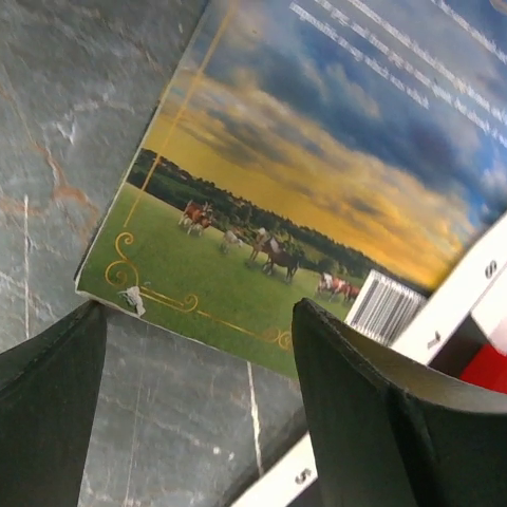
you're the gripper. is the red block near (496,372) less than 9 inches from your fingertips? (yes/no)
yes
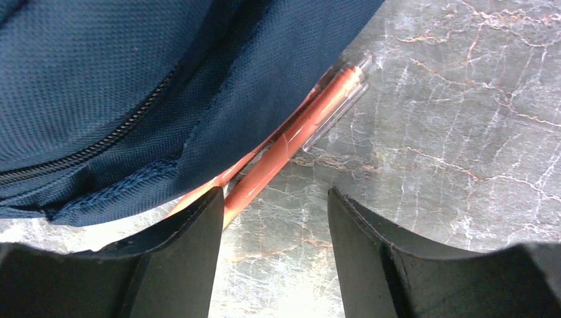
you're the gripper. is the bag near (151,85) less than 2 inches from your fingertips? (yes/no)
no
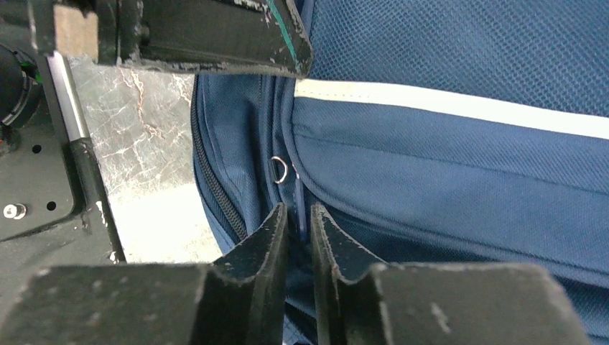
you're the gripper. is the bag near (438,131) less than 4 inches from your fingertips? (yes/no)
yes
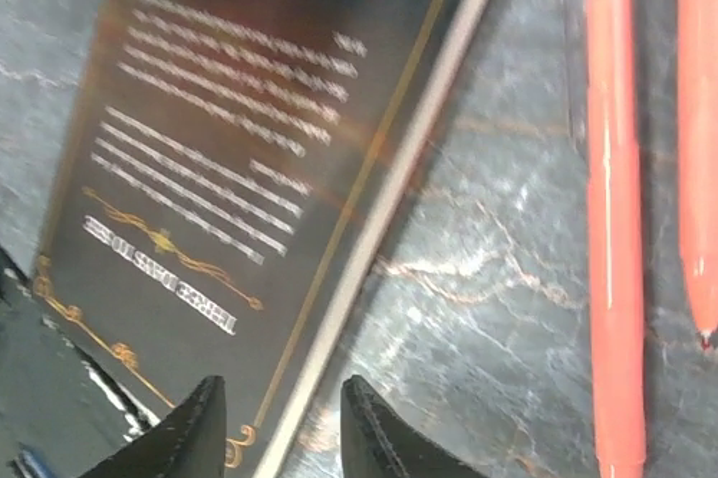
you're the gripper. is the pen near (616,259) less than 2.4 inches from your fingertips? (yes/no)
no
